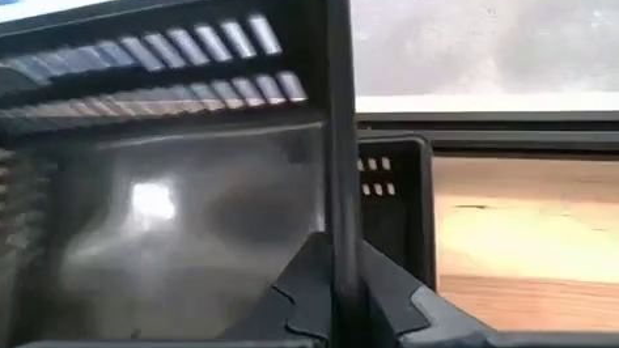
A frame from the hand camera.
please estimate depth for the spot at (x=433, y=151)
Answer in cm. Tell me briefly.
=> Estimated at 26.6 centimetres.
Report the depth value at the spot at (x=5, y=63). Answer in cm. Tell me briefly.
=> Estimated at 14.8 centimetres.
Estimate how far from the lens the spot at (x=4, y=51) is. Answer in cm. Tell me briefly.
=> Roughly 14.1 centimetres.
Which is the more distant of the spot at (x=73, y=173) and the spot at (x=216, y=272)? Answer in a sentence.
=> The spot at (x=73, y=173) sits farther back.
